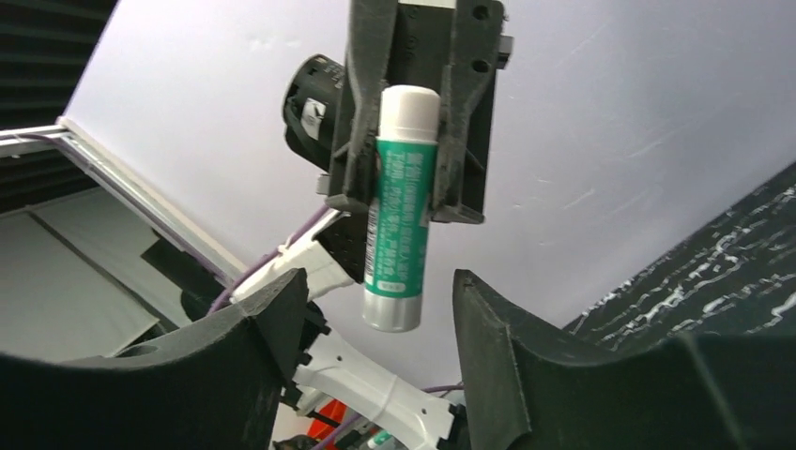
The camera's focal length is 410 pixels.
Prompt: Left or right of the claw is the green glue stick at (410, 102)?
a) left b) right
Response: b

Prompt: What's the remaining forward stroke to the green glue stick at (410, 102)? In meters, please. Round it.
Response: 0.02 metres.

